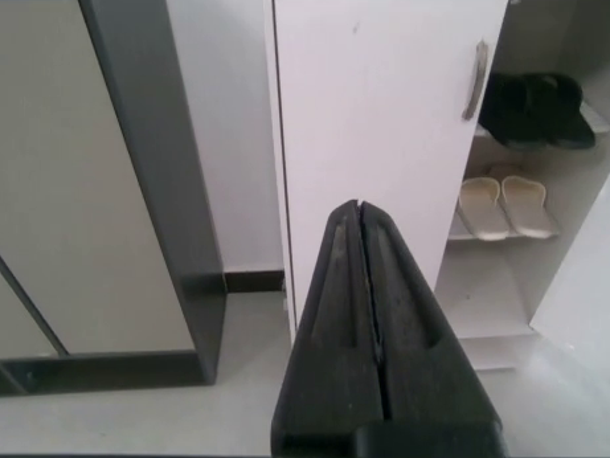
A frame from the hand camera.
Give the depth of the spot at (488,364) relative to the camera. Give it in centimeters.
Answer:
approx. 99 centimeters
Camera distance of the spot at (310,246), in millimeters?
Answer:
approx. 703 millimeters
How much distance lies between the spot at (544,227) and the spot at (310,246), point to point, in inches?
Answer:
approx. 18 inches
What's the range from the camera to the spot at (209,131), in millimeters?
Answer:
approx. 901 millimeters
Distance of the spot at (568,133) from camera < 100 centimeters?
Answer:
yes
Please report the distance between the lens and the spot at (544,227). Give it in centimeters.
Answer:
approx. 81 centimeters
